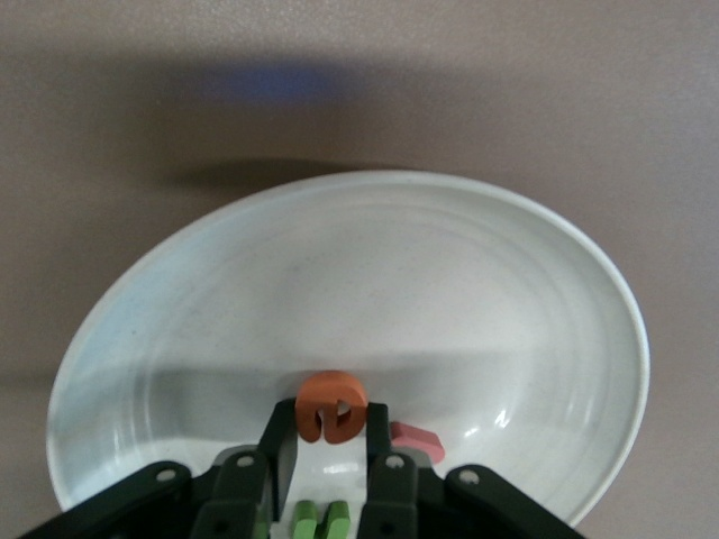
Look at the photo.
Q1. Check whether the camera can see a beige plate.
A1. yes

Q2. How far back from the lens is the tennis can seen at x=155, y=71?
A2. I don't see the tennis can anywhere in the frame.

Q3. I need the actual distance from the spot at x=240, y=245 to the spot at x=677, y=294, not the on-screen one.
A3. 0.167 metres

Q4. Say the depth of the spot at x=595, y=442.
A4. 0.171 metres

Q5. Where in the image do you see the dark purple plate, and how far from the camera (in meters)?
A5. I can't answer that: there isn't a dark purple plate in the photo.

